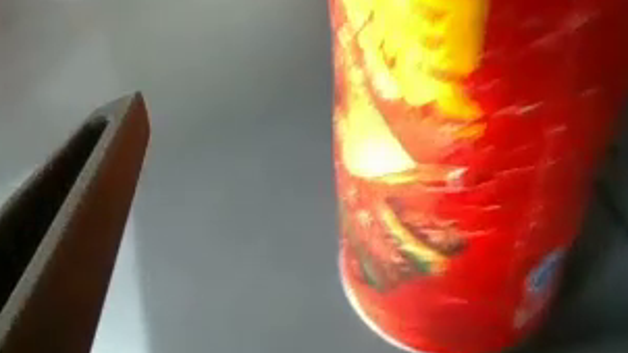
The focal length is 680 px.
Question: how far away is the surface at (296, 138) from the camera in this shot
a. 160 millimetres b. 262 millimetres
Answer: b

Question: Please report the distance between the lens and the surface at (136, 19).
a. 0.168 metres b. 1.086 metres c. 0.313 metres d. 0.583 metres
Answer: c

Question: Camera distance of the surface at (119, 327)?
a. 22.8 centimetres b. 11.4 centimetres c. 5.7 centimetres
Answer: a

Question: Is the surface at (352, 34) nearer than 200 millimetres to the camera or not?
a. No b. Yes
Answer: b

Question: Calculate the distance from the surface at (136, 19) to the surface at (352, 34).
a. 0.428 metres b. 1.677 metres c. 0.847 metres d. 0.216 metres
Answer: d

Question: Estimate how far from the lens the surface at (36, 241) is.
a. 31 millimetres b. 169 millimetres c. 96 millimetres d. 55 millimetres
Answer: c

